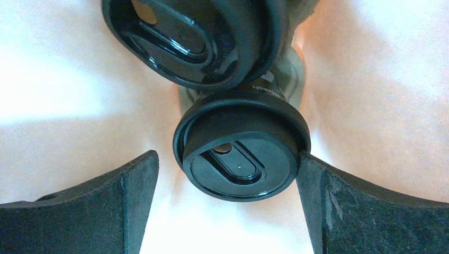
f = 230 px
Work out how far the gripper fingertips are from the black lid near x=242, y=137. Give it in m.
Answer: 0.028
